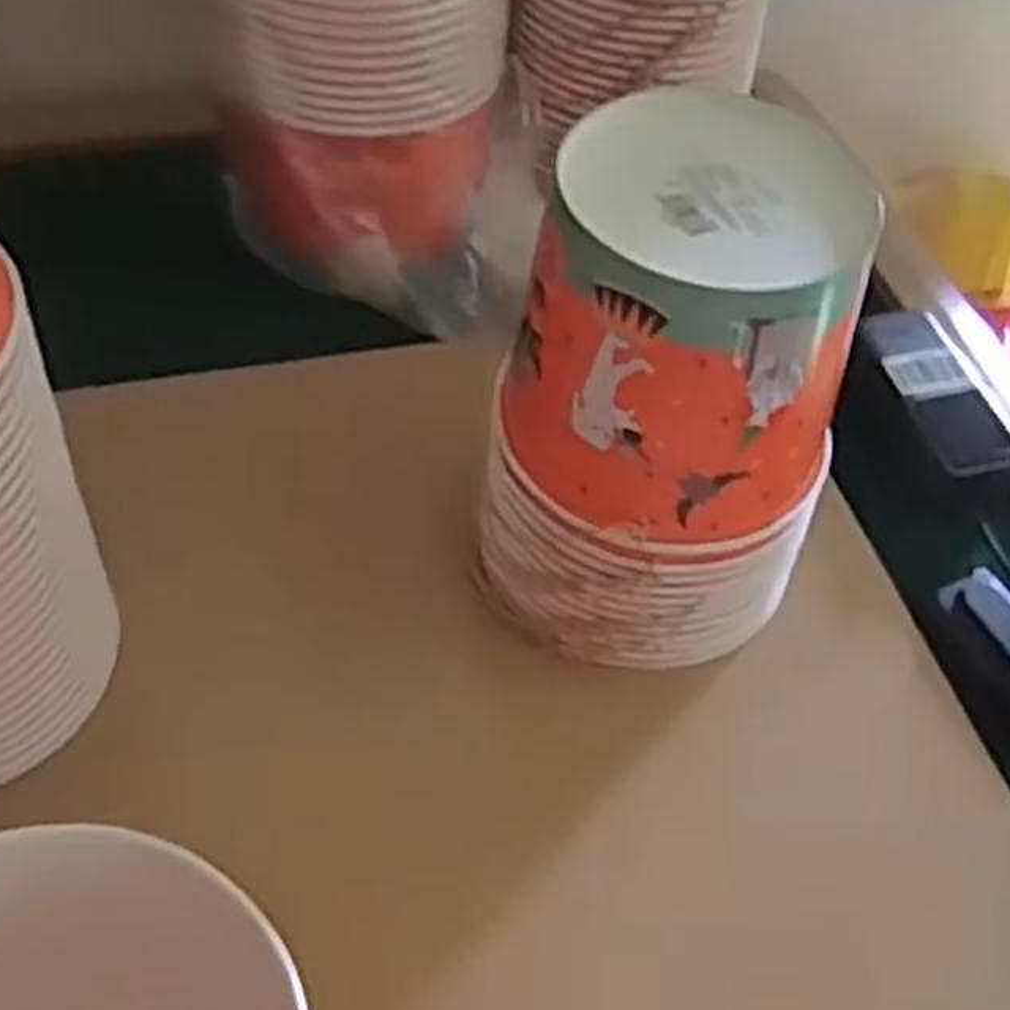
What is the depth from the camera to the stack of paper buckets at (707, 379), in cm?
56.0
